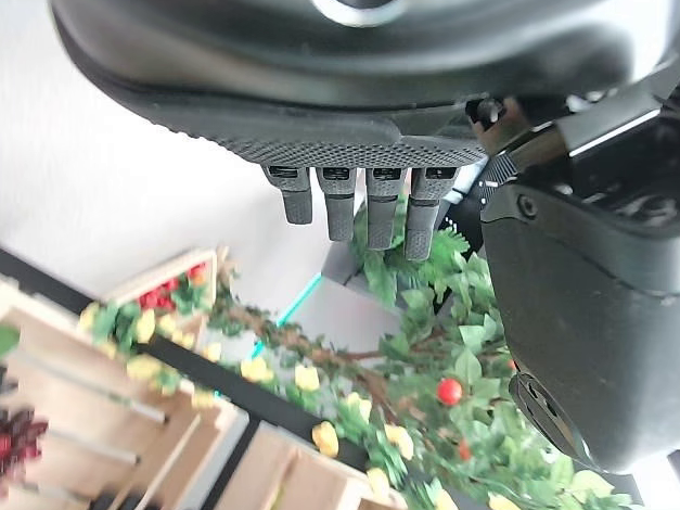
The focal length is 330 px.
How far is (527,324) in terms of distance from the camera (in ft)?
0.282

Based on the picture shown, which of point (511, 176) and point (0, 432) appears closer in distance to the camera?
point (511, 176)

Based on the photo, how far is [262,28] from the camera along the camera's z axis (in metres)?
0.046

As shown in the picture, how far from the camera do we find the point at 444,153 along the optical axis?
3.20 inches

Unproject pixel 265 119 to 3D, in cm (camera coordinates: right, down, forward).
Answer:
(-1.4, -2.5, 6.3)

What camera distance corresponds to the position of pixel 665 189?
0.167ft

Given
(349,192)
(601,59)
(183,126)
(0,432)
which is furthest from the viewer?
(0,432)

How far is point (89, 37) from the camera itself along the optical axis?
0.176 ft

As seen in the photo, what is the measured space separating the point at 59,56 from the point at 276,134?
3.038ft

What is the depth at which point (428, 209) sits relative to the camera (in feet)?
0.517

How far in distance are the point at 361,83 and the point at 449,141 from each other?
0.030m

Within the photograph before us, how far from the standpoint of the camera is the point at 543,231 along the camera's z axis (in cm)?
6.4

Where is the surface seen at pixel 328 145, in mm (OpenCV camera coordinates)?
(-3, -27, 84)

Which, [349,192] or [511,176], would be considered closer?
[511,176]

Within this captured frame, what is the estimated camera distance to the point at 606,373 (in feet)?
0.219

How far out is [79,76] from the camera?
2.492 feet

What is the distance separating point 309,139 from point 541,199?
0.156ft

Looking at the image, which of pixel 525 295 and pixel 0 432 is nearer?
pixel 525 295

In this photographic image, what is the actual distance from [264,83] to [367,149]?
0.033 metres

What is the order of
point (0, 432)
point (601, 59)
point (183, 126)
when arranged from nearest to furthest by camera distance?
point (601, 59), point (183, 126), point (0, 432)

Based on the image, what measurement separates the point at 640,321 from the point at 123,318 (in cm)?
49.4

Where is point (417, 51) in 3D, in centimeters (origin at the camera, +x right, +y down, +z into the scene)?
(1.1, -2.8, 4.7)

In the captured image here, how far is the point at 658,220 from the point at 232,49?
0.228ft
